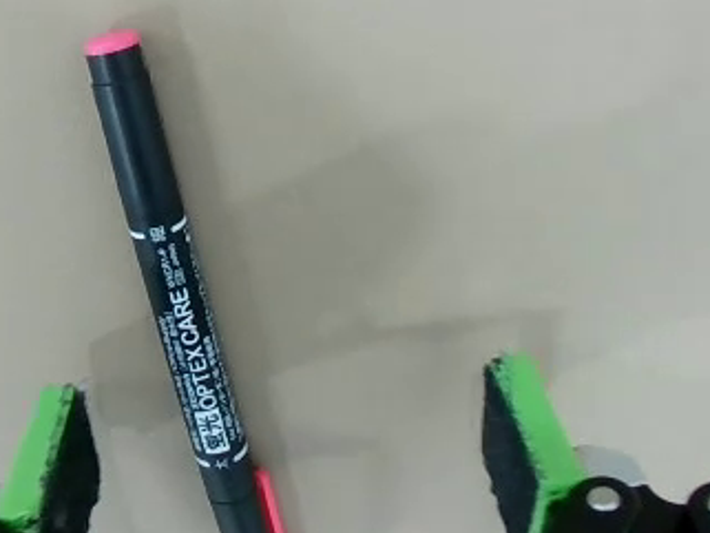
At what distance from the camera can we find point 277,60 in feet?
0.426

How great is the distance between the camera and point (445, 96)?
137 mm

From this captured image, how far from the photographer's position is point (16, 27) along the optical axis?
0.121 m

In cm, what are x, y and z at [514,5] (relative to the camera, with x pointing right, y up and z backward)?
(2.8, 4.4, -13.1)

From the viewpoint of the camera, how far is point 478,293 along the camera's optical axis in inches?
6.15

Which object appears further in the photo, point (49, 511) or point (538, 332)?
point (538, 332)

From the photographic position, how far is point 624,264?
158 millimetres

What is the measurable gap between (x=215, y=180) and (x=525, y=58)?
0.059 m

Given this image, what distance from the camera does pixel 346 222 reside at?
0.477ft

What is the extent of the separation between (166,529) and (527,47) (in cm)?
13.0

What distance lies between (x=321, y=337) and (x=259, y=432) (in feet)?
0.087

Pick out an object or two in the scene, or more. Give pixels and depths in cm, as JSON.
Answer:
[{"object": "red-and-black pen", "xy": [180, 348], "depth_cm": 14.2}]

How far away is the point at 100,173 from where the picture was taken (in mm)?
135

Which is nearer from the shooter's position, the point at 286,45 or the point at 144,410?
the point at 286,45

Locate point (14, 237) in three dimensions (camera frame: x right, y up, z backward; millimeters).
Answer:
(-62, 5, -138)

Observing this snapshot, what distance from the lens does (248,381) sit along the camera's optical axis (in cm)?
15.9

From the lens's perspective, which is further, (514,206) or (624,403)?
(624,403)

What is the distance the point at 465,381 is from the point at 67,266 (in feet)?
0.274
